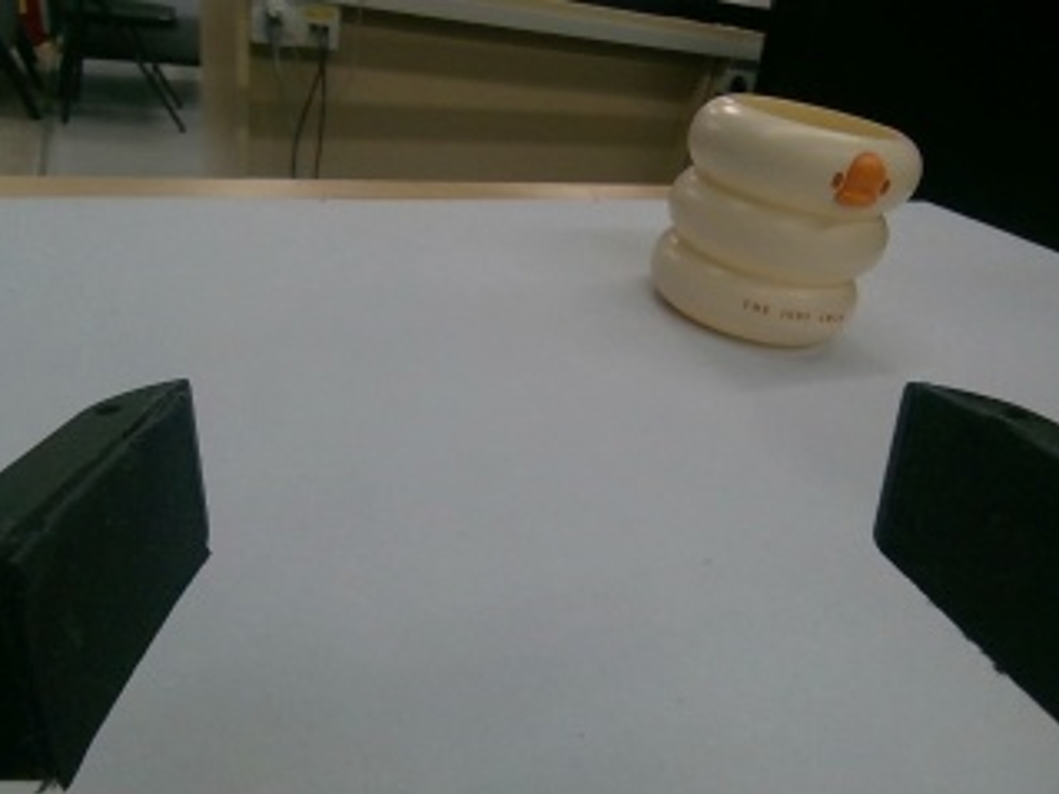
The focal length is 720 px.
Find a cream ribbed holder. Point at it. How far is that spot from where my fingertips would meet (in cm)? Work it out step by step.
Where the fingertips would meet: pixel (525, 446), depth ≈ 11.4 cm
Cream ribbed holder: pixel (798, 174), depth ≈ 30.2 cm
Ahead = object depth − fingertip depth = 30.2 − 11.4 = 18.8 cm
Right of the fingertips ≈ 13.1 cm
Down from the fingertips ≈ -10.2 cm
Straight-line distance = √(ahead² + right² + down²) = √(18.8² + 13.1² + (-10.2)²) = 25.1 cm
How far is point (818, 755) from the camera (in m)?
0.17
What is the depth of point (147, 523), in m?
0.08
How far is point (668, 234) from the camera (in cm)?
37.0
